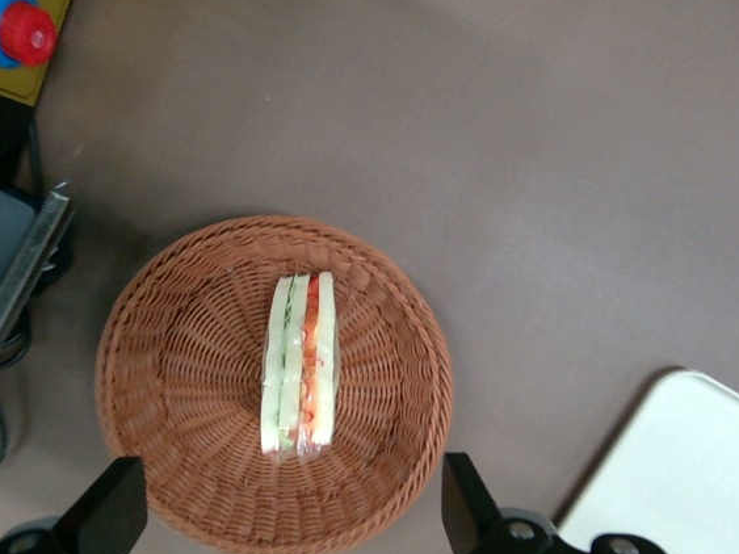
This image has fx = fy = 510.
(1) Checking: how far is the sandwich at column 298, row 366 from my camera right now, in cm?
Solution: 36.9 centimetres
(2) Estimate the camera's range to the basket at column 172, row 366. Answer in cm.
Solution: 45.3 centimetres
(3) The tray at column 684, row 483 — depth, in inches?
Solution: 18.6 inches
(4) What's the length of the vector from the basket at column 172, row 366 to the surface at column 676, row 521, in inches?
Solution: 19.4 inches
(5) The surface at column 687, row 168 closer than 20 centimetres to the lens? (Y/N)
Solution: N
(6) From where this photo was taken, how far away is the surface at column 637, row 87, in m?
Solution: 0.440 metres
